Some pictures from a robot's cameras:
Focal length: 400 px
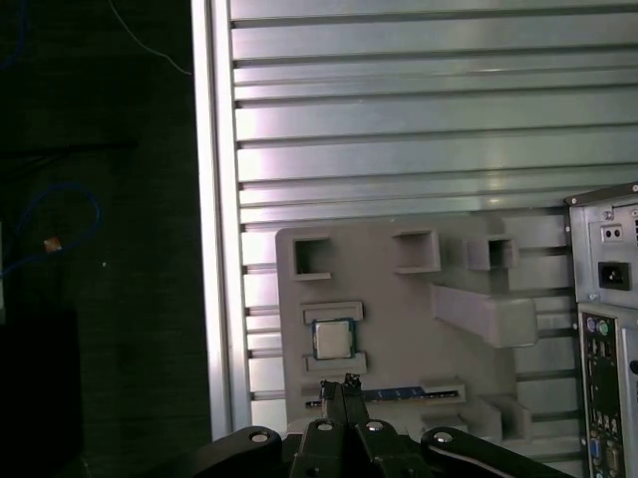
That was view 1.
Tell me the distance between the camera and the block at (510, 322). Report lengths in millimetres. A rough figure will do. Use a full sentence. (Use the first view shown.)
The camera is separated from the block at (510, 322) by 231 mm.

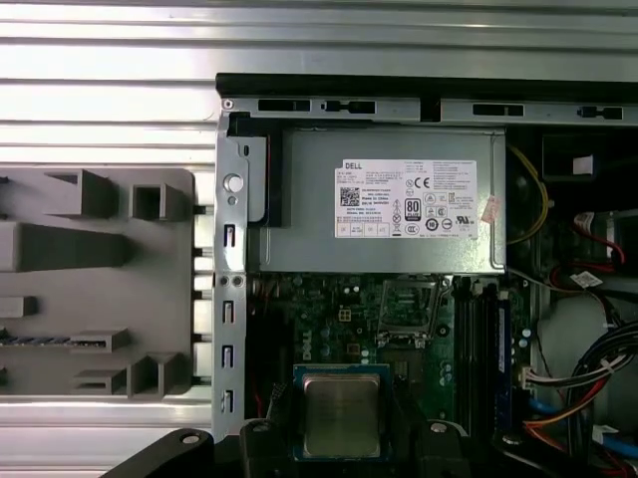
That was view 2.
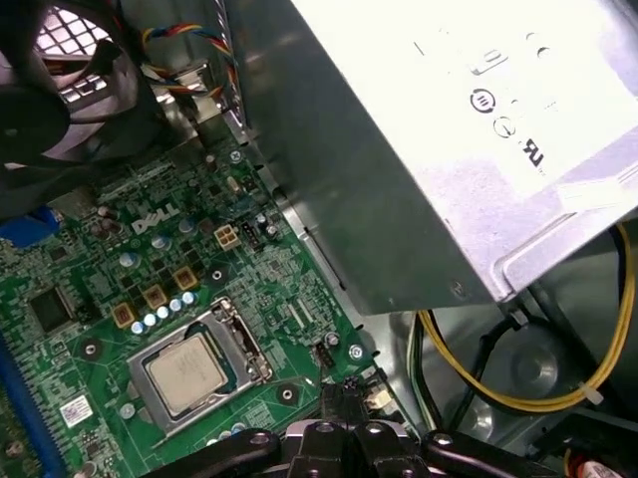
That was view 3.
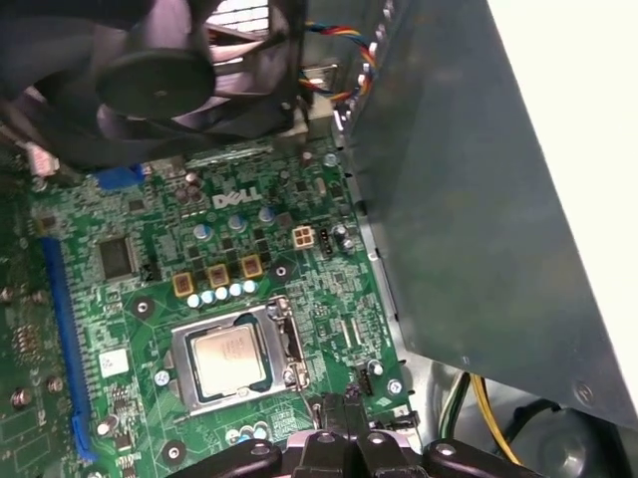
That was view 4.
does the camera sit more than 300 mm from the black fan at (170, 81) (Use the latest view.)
No

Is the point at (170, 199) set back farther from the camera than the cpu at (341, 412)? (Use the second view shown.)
Yes

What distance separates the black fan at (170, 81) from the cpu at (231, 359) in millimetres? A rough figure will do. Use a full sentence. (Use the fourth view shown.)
The cpu at (231, 359) lies at a distance from the black fan at (170, 81) of about 137 mm.

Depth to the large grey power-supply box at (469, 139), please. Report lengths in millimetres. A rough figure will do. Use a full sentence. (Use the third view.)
From where the picture was taken, the large grey power-supply box at (469, 139) is about 92 mm away.

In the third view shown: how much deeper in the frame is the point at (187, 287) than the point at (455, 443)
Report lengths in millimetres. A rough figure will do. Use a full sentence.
Along the viewing axis, the point at (187, 287) lies beyond the point at (455, 443) by 111 mm.

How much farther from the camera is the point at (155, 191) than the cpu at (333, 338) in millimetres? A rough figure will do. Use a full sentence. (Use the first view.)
The camera's distance to the point at (155, 191) is greater than its distance to the cpu at (333, 338) by 864 mm.

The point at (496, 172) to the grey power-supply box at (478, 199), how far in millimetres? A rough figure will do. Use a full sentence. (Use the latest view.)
The estimated distance from the grey power-supply box at (478, 199) to the point at (496, 172) is 13 mm.

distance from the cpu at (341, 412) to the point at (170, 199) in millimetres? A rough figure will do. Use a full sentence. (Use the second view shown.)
The distance separating the cpu at (341, 412) and the point at (170, 199) is roughly 250 mm.

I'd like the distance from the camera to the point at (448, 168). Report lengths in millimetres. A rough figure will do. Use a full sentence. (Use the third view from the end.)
The point at (448, 168) is at a depth of 214 mm.

